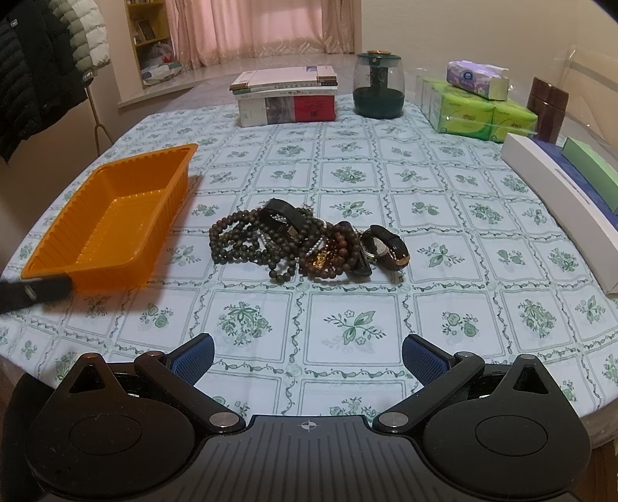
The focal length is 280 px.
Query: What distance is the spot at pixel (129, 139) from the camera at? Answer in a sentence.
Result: The z-distance from the camera to the spot at pixel (129, 139) is 25.1 inches.
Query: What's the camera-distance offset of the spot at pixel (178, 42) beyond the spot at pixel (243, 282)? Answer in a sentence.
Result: From the camera, the spot at pixel (178, 42) is more distant than the spot at pixel (243, 282) by 50.1 inches.
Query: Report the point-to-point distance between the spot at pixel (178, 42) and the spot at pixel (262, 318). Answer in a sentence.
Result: Taking depth into account, the spot at pixel (178, 42) and the spot at pixel (262, 318) are 95.1 inches apart.
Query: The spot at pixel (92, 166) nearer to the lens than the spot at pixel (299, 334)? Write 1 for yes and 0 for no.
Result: 0
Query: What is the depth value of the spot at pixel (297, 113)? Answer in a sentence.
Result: In this image, the depth of the spot at pixel (297, 113) is roughly 23.2 inches.
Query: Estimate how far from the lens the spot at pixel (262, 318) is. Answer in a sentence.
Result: The depth of the spot at pixel (262, 318) is 10.3 inches.
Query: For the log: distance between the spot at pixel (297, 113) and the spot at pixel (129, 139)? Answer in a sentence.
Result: In the real scene, the spot at pixel (297, 113) and the spot at pixel (129, 139) are separated by 18.7 inches, point to point.
